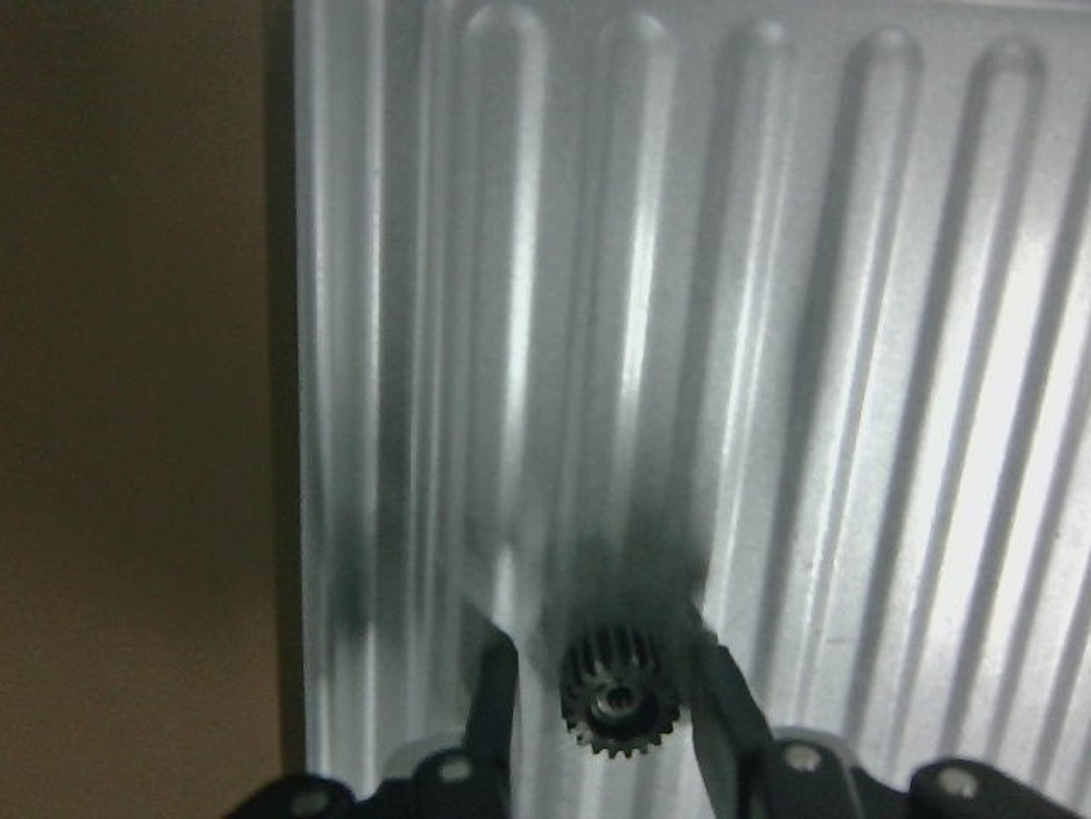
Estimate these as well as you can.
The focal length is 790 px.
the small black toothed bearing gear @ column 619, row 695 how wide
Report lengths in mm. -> About 20 mm
